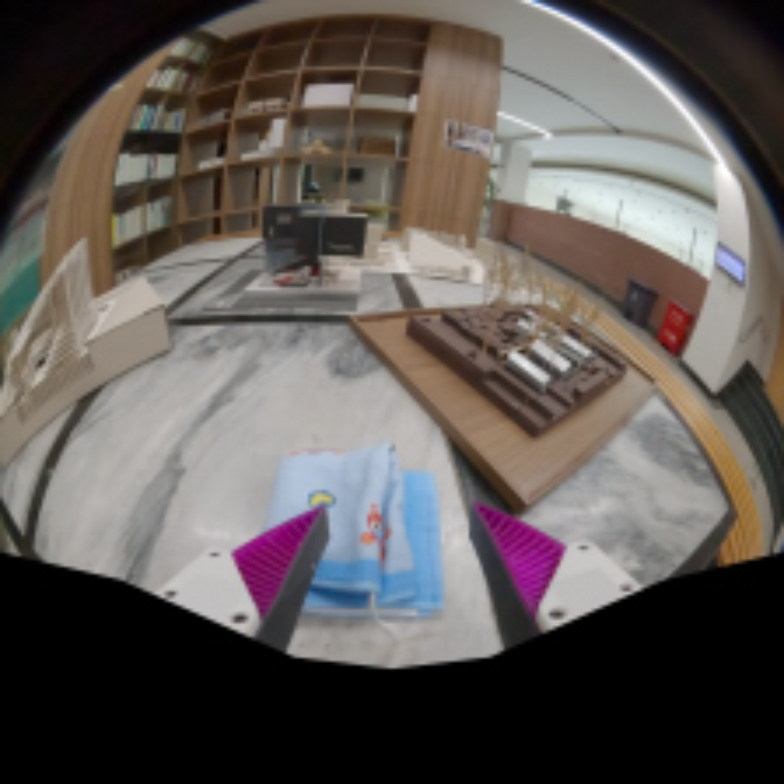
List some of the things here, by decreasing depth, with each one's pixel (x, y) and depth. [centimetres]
1. black trash bin: [638, 299], 268.6 cm
2. white architectural model: [428, 257], 102.2 cm
3. brown architectural model: [533, 383], 40.5 cm
4. brown wooden tray: [519, 467], 31.6 cm
5. blue folded towel: [418, 488], 26.7 cm
6. blue folded towel: [362, 491], 21.9 cm

